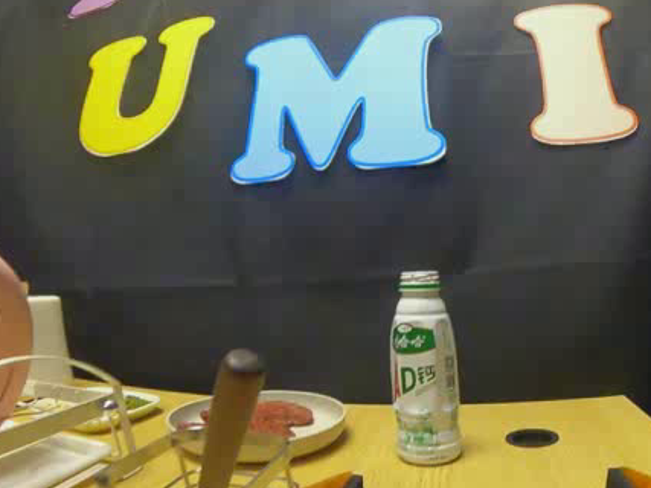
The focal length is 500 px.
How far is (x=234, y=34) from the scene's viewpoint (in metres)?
0.87

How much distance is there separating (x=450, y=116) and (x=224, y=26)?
0.51 metres

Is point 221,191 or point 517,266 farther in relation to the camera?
point 221,191

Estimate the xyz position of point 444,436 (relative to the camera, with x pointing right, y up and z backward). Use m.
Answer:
(0.091, -0.185, -0.381)

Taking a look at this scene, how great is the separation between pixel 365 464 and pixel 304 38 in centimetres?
76.2

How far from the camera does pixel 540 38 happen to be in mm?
682

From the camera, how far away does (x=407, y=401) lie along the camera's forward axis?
1.273 ft

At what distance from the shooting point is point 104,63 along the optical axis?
37.83 inches

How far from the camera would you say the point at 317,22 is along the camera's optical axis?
0.82m

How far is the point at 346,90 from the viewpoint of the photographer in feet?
2.54

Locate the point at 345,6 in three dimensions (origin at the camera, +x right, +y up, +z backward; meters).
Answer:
(0.001, 0.481, -0.807)

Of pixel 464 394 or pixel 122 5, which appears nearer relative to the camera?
pixel 464 394

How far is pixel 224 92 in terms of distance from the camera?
2.808ft

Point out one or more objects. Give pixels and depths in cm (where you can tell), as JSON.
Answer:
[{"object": "brown wooden handle", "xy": [227, 421]}, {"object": "green label", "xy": [426, 374], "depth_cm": 38.8}]

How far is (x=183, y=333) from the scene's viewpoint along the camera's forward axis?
795 millimetres

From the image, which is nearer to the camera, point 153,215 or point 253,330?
point 253,330

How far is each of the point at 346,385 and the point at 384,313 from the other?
13.2 centimetres

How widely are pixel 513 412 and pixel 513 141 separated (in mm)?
434
